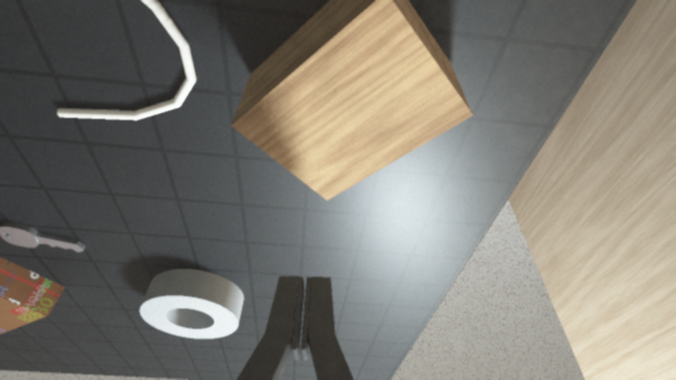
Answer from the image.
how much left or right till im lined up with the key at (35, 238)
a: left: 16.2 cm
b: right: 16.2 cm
a
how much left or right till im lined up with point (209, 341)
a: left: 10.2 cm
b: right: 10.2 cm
a
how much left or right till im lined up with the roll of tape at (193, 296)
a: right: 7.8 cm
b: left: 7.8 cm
b
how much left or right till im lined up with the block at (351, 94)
right: 1.5 cm
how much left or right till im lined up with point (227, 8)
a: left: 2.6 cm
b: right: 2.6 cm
a
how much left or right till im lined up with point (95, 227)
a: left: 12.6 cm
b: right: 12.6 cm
a
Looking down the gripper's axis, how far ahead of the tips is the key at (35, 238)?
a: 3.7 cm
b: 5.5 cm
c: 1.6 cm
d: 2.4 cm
b
